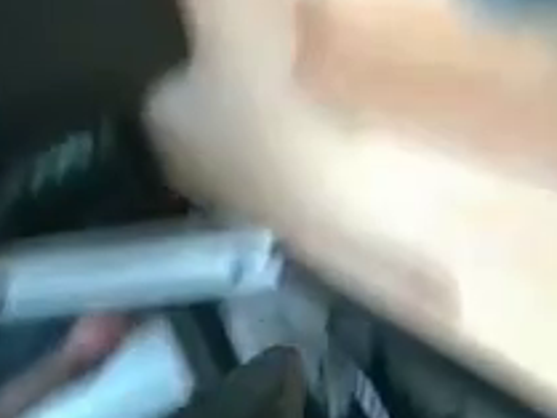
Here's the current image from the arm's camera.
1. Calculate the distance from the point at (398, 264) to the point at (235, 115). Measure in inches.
My estimate is 3.9 in.
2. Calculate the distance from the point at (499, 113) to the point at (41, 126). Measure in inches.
My estimate is 6.7 in.
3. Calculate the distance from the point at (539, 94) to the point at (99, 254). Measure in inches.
My estimate is 10.3 in.
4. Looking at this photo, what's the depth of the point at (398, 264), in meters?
I'd estimate 0.243 m.
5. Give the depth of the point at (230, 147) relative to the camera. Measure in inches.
13.3 in, roughly.
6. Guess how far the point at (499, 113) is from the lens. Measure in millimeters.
Maybe 165 mm.
